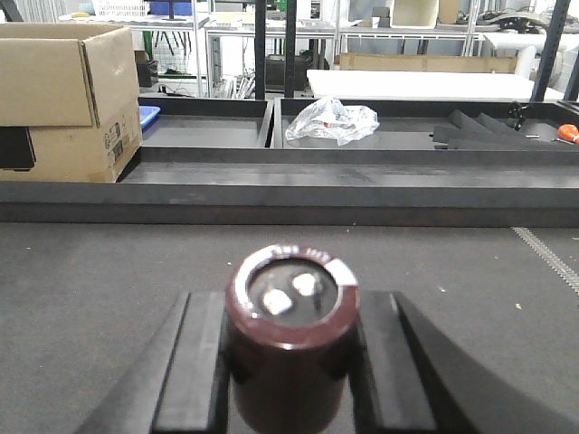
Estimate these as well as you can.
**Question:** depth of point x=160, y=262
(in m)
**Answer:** ~0.666 metres.

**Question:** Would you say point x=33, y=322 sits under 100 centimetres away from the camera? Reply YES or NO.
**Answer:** YES.

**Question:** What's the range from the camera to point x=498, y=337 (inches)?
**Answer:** ~21.5 inches.

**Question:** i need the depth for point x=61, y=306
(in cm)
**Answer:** ~57.7 centimetres.

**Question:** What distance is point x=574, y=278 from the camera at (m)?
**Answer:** ~0.656 metres.

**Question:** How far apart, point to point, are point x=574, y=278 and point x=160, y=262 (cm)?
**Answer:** ~60.4 centimetres.

